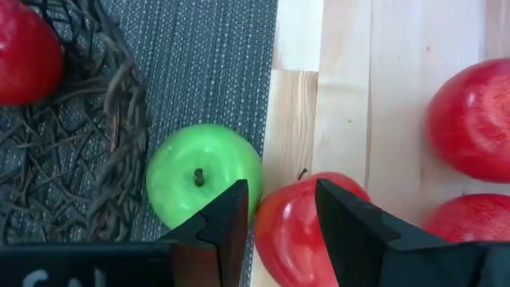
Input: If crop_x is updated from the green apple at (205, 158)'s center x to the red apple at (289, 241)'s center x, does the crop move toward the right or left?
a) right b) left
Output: a) right
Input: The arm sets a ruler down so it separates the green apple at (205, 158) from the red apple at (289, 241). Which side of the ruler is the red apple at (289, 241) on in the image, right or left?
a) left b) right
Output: b) right
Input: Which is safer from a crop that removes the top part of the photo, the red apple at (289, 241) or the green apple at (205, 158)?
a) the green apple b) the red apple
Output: b) the red apple
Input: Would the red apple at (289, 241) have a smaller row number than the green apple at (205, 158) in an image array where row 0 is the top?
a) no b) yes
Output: a) no
